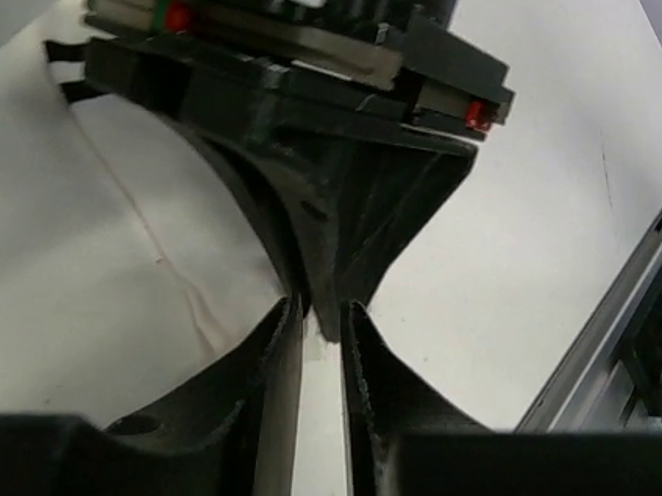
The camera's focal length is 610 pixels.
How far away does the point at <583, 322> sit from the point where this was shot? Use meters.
The distance between the lens and the point at <583, 322> is 0.370m.
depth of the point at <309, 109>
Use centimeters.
From where the picture was taken, the point at <309, 109> is about 11.6cm away.
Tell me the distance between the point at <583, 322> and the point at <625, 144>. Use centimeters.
The Euclidean distance from the point at <583, 322> to the point at <625, 144> measures 18.6cm.
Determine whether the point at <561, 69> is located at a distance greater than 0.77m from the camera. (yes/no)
No
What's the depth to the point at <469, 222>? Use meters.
The distance between the lens and the point at <469, 222> is 0.322m.
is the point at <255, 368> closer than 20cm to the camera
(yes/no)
Yes
